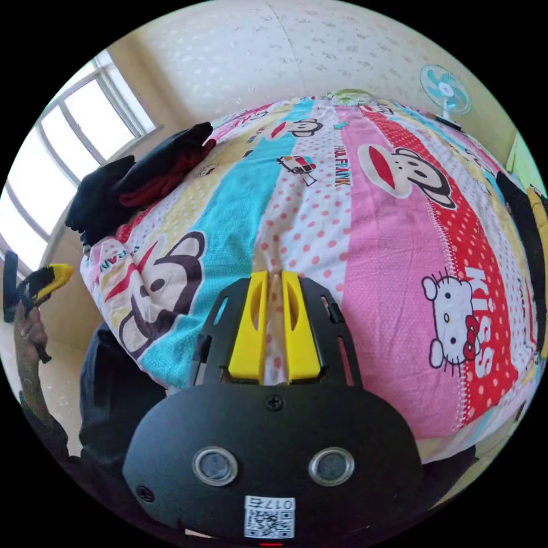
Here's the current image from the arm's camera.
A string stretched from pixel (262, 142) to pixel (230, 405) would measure 44.3 centimeters.
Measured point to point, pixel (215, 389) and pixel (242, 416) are 1.4 centimeters apart.
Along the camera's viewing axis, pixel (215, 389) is 4.7 centimeters out.
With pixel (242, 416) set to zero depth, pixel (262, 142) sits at 25.4 centimeters.
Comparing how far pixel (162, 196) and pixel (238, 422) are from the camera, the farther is pixel (162, 196).
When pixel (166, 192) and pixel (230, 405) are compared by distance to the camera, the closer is pixel (230, 405).
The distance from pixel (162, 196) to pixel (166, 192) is 1.5 centimeters.
